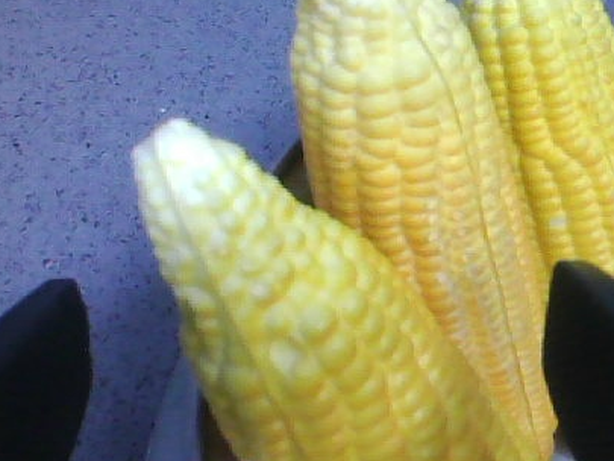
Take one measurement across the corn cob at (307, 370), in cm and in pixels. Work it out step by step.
True span ≈ 4.5 cm
Opposite edges: (223, 433), (414, 290)
Span in the image = sqrt((414 - 223)^2 + (433 - 290)^2) = 239 px
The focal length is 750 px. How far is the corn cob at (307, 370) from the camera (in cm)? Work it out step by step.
Distance = focal length * true span / span in the image = 750 * 4.5 / 239 = 14.1 cm
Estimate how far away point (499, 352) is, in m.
0.188
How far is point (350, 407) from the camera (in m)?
0.130
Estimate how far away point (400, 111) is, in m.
0.149
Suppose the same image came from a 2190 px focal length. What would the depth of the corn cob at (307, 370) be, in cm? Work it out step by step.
Distance = focal length * true span / span in the image = 2190 * 4.5 / 239 = 41.2 cm
